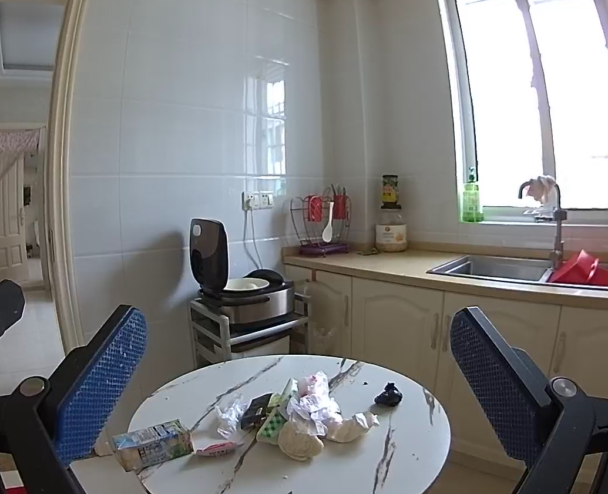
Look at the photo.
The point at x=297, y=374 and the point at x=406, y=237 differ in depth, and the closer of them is the point at x=297, y=374.
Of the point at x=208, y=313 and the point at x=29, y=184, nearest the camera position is the point at x=208, y=313.
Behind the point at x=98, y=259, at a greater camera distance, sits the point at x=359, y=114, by 2.0 feet.
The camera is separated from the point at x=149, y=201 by 4.3 feet.
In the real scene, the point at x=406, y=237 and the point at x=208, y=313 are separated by 3.6 feet, point to point.
